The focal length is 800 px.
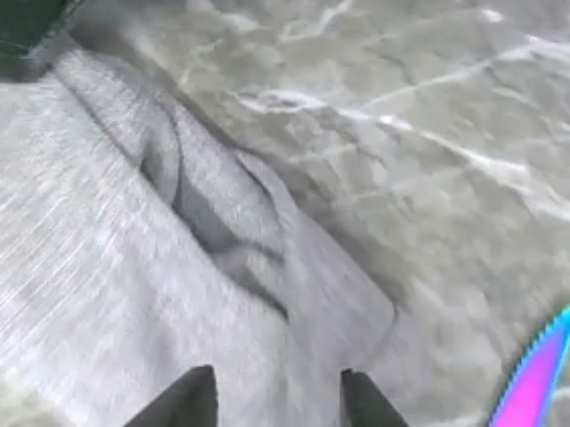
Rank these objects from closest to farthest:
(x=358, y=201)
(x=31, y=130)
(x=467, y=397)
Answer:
1. (x=31, y=130)
2. (x=358, y=201)
3. (x=467, y=397)

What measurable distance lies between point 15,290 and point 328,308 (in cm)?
8.3

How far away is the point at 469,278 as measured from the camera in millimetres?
230

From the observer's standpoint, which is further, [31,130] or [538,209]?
[538,209]

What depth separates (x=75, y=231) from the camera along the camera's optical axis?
204mm

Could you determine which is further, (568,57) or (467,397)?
(467,397)

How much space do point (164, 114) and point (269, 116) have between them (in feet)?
0.089

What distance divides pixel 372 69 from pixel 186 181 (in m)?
0.057

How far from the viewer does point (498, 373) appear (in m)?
0.239

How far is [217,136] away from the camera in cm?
21.3

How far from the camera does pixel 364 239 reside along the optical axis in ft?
0.735

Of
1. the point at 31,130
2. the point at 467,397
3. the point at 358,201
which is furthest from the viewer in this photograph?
the point at 467,397

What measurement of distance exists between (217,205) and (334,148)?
0.114ft

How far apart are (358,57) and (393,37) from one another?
1.0cm

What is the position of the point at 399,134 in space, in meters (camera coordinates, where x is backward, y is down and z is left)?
(-0.216, -0.021, -0.031)

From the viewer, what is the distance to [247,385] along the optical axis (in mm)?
222

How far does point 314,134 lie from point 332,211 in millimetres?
22

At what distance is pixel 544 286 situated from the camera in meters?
0.232

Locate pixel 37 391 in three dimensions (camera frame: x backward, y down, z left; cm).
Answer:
(-21.8, 4.9, 6.9)

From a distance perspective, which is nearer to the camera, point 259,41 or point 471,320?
point 259,41

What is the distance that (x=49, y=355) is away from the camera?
8.35 inches

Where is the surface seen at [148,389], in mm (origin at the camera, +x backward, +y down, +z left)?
(-215, 48, 37)

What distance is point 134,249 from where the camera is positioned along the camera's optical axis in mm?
205
